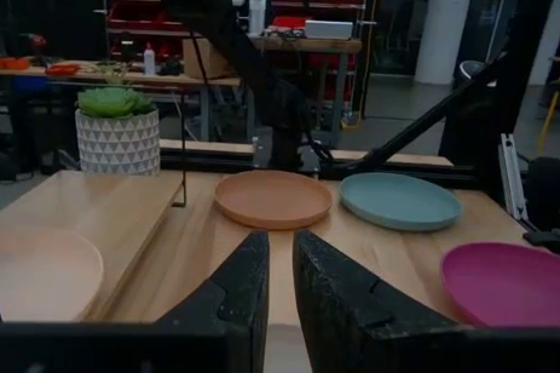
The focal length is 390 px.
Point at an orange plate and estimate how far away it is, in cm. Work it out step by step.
Pixel: (270, 199)
Endpoints: (215, 200), (332, 200)
Size in pixels = 332 - 215 = 117 px
Real size: about 18.4 cm
Distance from the camera = focal length * real size / size in pixels = 390 * 18.4 / 117 = 61.3 cm
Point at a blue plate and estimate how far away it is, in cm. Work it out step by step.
Pixel: (399, 202)
Endpoints: (340, 192), (459, 212)
Size in pixels = sqrt((459 - 340)^2 + (212 - 192)^2) = 121 px
Real size: about 17.8 cm
Distance from the camera = focal length * real size / size in pixels = 390 * 17.8 / 121 = 57.4 cm
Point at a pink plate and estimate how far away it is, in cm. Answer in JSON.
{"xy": [515, 286], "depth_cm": 44.0}
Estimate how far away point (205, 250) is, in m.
0.488
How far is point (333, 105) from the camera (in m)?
2.995
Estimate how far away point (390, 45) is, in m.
4.790
